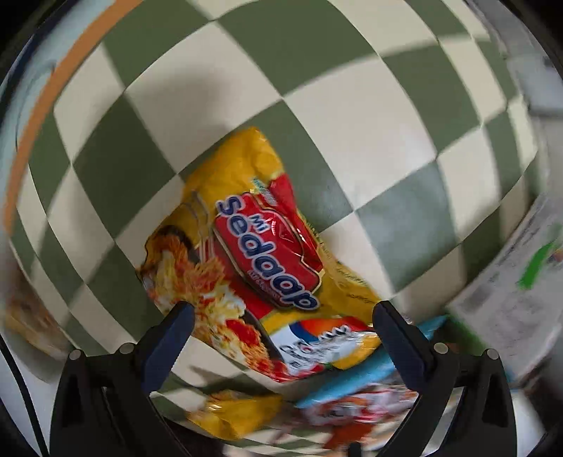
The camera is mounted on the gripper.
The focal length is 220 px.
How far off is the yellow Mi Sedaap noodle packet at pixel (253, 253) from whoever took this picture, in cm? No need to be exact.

12 cm

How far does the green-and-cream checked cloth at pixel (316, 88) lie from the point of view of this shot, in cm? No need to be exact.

11 cm

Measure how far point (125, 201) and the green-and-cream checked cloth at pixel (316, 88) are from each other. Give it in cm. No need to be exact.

16 cm

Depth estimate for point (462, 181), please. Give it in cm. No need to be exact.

14 cm

